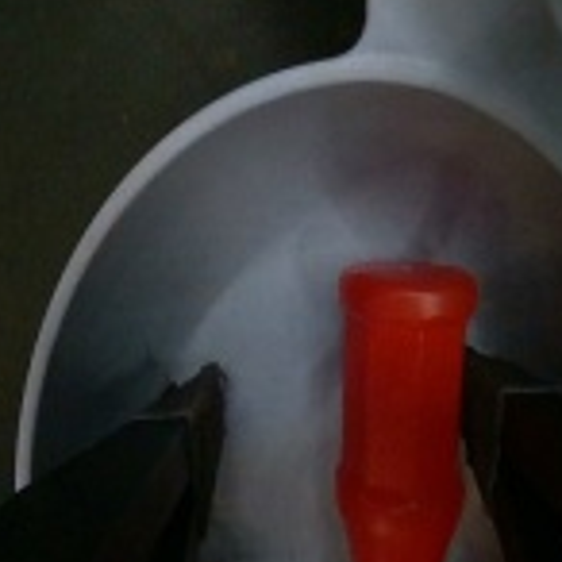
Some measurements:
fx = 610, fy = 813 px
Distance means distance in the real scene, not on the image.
> how far is it pixel (205, 44) to pixel (379, 9)
approximately 2.5 inches
> Pixel (252, 371) is how far from the camera?
approximately 5.8 inches
> At what distance from the camera does pixel (9, 321) appear?
approximately 6.2 inches
> For my depth test, please say which of pixel (379, 9) and pixel (205, 44) is the farther object.
pixel (205, 44)
> Would you say pixel (28, 1) sits under 10 inches away from the camera? (yes/no)
yes
> please estimate depth for pixel (140, 136)
approximately 6.0 inches
> how far between pixel (140, 136) and pixel (9, 321)
approximately 1.9 inches
